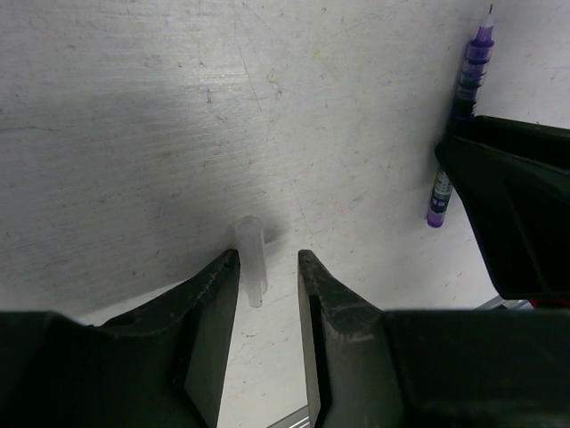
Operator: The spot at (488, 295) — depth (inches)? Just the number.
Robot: 16.3
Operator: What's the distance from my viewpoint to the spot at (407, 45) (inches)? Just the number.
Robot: 5.1
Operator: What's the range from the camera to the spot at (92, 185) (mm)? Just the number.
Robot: 103
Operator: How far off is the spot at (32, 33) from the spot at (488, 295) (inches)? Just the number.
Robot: 18.7
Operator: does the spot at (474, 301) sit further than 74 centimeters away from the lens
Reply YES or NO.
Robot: NO
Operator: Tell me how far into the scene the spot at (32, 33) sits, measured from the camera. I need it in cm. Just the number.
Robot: 7.6
